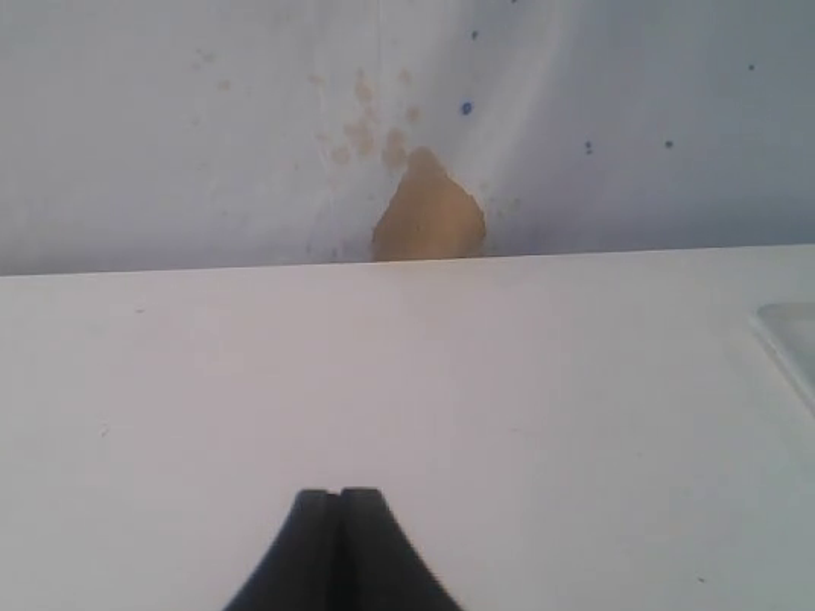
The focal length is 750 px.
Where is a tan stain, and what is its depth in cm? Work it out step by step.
Location: (394, 152)
Opposite edges: (394, 128), (394, 170)
Size in the image = 170 − 128 = 42 px
Real size ≈ 3.9 cm
Depth = focal length × real size ÷ size in the image = 750 × 3.9 ÷ 42 = 69.6 cm
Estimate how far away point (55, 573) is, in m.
0.386
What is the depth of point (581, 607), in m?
0.339
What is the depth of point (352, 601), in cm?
9.1
